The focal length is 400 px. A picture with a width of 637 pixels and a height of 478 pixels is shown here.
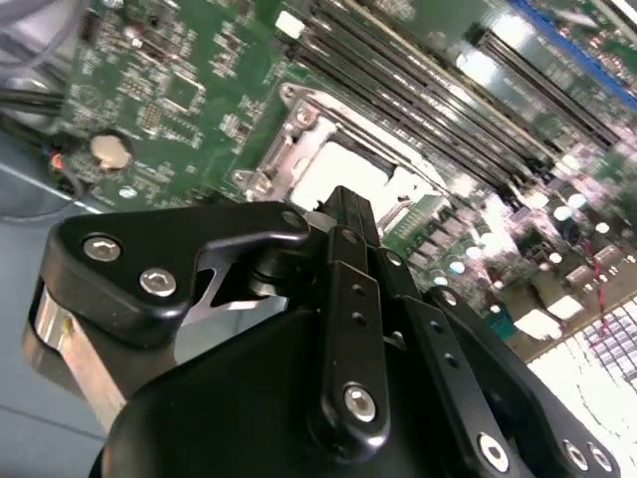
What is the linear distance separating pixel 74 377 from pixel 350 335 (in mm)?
57

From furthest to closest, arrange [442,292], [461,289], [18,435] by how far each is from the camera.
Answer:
[461,289]
[18,435]
[442,292]

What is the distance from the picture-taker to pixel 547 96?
0.18m

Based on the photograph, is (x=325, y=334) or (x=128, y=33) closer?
(x=325, y=334)

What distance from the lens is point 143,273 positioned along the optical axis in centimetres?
7.2

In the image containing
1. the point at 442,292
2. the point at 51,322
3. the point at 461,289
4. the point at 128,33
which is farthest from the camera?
the point at 461,289

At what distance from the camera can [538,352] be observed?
24.7 cm

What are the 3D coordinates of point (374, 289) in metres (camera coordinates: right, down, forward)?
(0.014, 0.013, 0.095)

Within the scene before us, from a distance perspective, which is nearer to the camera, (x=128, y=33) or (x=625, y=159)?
(x=128, y=33)

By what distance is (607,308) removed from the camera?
220mm

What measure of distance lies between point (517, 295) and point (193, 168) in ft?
0.70

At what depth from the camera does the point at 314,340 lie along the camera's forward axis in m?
0.08

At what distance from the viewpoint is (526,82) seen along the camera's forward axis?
0.18m

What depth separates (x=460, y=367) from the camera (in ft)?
0.27

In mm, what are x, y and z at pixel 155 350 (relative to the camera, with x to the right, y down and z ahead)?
(-30, 21, 72)

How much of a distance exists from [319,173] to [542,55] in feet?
0.38

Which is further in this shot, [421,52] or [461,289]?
[461,289]

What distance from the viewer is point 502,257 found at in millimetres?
246

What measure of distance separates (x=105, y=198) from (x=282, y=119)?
4.76 inches

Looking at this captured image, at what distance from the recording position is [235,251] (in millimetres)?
96

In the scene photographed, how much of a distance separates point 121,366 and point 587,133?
8.47 inches

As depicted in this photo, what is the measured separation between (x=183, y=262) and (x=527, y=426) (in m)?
0.08

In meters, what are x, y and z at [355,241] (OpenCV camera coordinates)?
(0.012, 0.001, 0.121)
